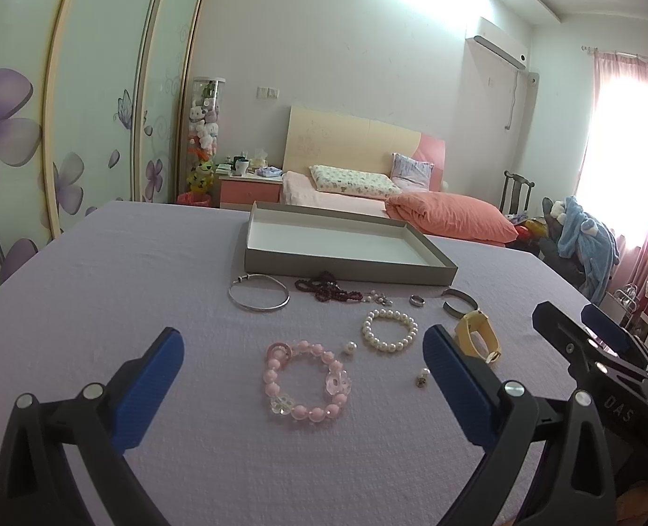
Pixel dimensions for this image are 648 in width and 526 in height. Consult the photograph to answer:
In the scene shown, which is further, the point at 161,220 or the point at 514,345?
the point at 161,220

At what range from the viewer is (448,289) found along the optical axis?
417mm

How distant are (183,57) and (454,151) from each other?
2.577 m

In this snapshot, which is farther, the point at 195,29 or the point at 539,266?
the point at 195,29

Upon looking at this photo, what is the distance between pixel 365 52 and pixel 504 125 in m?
1.765

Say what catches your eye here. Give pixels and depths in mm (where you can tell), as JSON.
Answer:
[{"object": "pink bead bracelet", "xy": [306, 382]}, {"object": "silver cuff", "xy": [458, 301], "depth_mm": 407}, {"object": "silver bangle", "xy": [259, 297]}, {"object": "yellow watch", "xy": [477, 335]}, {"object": "white pearl bracelet", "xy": [389, 330]}, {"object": "ring", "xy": [418, 301]}]

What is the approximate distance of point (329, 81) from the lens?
2.020 meters

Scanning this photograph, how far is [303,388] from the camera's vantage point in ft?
0.748

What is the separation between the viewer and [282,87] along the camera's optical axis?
198.0 centimetres

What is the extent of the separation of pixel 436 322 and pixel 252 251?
0.253m

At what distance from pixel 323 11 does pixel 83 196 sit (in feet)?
7.342

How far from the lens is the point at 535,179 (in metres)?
2.414

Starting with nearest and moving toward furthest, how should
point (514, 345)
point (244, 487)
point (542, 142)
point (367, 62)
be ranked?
point (244, 487) → point (514, 345) → point (367, 62) → point (542, 142)

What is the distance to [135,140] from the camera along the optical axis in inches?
46.83

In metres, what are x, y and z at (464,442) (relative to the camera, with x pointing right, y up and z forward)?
(0.124, -0.156, 0.193)

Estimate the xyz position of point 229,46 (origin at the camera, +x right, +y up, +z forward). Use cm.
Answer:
(-72.5, 171.5, 170.9)

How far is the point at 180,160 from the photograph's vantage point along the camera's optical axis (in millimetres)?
2011

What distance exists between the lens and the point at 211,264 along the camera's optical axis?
0.369 meters
